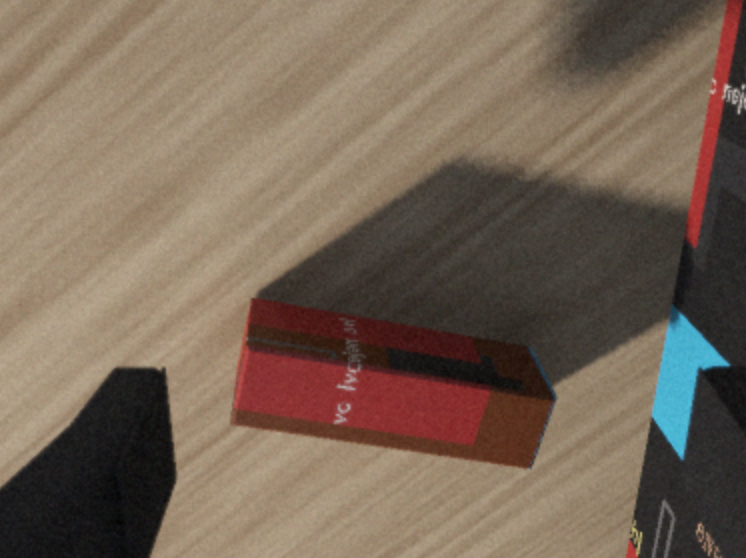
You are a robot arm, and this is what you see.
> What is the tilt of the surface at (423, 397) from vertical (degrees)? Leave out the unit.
90
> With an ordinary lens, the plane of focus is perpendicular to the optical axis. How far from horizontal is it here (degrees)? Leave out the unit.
24
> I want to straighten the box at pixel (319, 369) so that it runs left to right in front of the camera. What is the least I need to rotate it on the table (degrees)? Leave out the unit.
13
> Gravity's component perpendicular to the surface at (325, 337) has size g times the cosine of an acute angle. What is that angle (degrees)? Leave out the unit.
90
